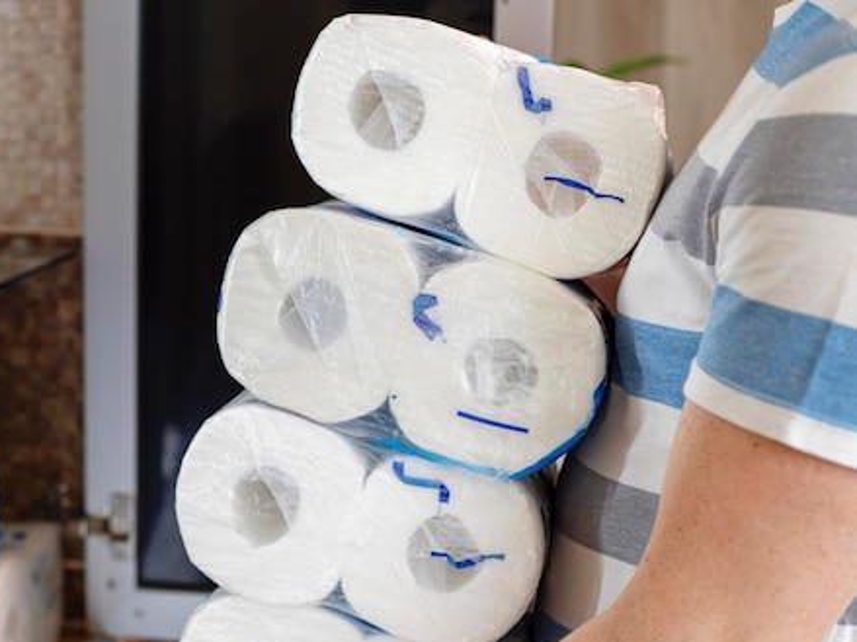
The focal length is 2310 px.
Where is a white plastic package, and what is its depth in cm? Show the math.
Location: (412, 338)
Edges: (225, 280), (600, 397)
Span in pixels = sqrt((600 - 225)^2 + (397 - 280)^2) = 393 px
Actual span ≈ 23.8 cm
Depth = focal length * actual span / span in pixels = 2310 * 23.8 / 393 = 139.9 cm
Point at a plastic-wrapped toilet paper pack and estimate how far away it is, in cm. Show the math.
Location: (481, 143)
Edges: (297, 84), (656, 198)
Span in pixels = sqrt((656 - 297)^2 + (198 - 84)^2) = 377 px
Actual span ≈ 22.6 cm
Depth = focal length * actual span / span in pixels = 2310 * 22.6 / 377 = 138.5 cm
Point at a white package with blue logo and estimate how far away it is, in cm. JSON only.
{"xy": [8, 621], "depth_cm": 184.4}
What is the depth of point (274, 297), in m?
1.422
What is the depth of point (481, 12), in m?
1.784
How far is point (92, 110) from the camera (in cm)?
186.9
